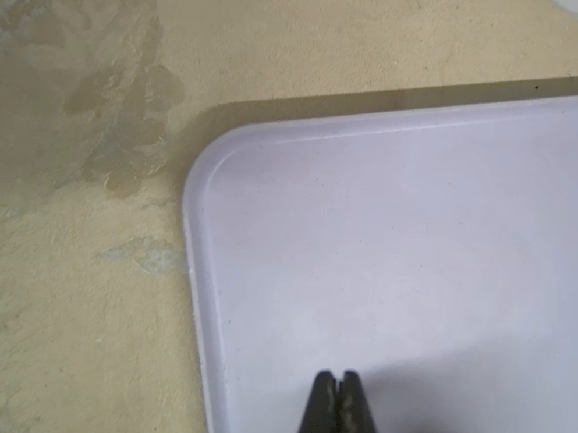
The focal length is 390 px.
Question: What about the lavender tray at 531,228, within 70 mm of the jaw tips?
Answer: no

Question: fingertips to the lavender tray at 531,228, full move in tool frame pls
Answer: 105 mm right, 37 mm down, 121 mm forward

